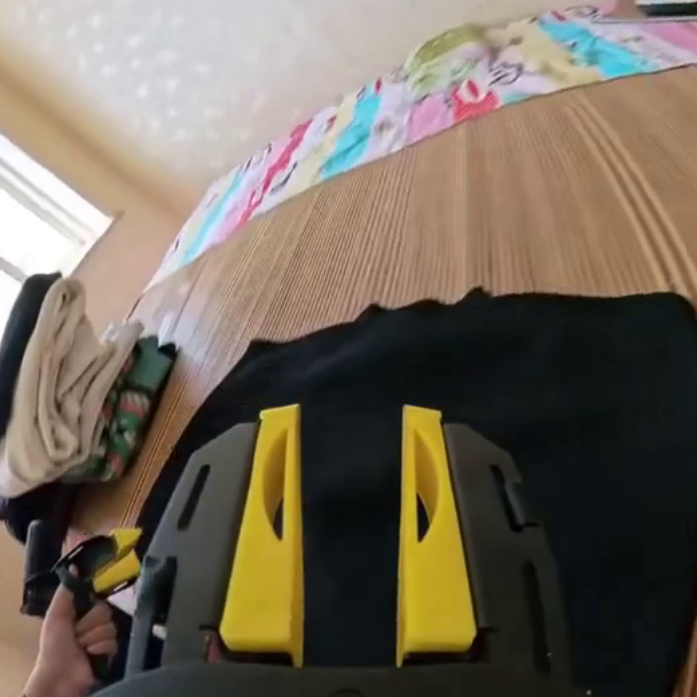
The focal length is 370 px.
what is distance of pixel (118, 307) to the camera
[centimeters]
164.4 centimeters
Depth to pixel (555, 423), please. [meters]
0.246 meters
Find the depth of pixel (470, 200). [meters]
0.494 meters
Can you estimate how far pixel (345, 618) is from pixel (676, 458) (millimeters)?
267 millimeters
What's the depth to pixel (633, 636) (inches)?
5.3 inches
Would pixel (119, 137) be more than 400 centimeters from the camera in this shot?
no
